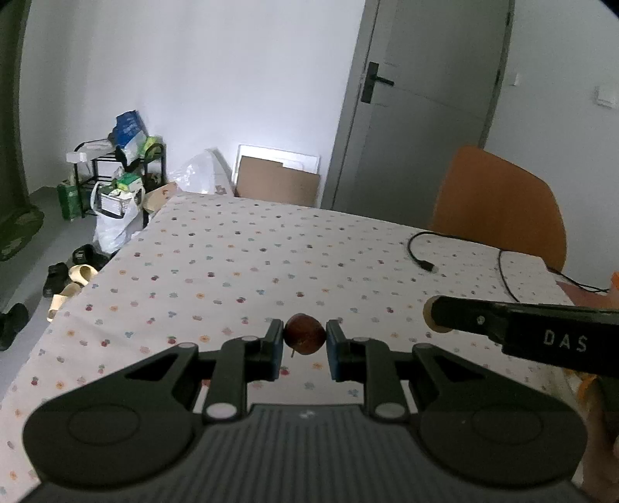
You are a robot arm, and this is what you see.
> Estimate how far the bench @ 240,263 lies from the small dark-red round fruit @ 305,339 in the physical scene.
17.8 centimeters
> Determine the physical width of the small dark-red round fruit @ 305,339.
2.2 centimeters
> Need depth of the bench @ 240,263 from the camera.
30.3 centimeters
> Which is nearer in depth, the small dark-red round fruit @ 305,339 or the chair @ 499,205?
the small dark-red round fruit
